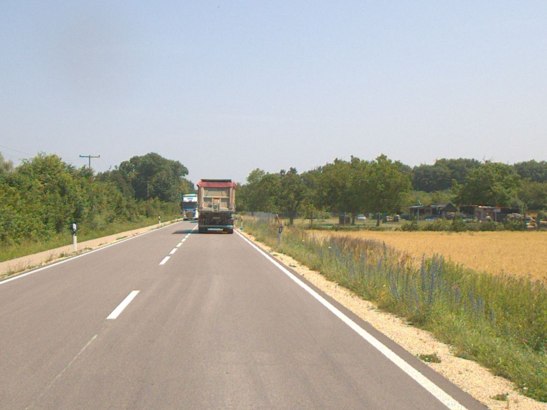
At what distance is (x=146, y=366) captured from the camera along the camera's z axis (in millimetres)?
8134

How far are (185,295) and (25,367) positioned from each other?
7110mm

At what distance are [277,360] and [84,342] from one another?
7.93 feet

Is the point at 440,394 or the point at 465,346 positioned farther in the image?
the point at 465,346

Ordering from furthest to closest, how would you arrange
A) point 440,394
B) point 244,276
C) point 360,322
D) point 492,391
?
point 244,276, point 360,322, point 492,391, point 440,394

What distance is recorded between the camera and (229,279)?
18.6m

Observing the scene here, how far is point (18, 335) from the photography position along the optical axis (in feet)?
33.8

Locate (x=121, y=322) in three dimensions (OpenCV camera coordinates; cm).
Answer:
(-210, 156, 1132)

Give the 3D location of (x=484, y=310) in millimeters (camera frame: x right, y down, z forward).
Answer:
(2915, 1397, 11591)

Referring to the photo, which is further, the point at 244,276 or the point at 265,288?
the point at 244,276

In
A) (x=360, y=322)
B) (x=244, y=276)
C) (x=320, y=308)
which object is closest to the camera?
(x=360, y=322)

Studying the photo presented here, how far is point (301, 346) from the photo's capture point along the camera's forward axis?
374 inches

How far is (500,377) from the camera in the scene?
850 centimetres

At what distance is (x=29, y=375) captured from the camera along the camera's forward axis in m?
7.71

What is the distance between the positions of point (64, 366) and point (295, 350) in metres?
2.57

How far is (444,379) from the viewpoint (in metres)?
7.70

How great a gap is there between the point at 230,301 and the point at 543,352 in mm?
5863

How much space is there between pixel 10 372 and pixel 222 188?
4793cm

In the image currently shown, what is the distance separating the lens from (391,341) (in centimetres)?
999

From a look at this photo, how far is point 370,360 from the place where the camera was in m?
8.62

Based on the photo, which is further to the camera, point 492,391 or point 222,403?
point 492,391

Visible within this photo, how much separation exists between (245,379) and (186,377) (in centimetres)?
56

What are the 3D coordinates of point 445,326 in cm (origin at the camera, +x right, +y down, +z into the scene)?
(227, 154, 1104)
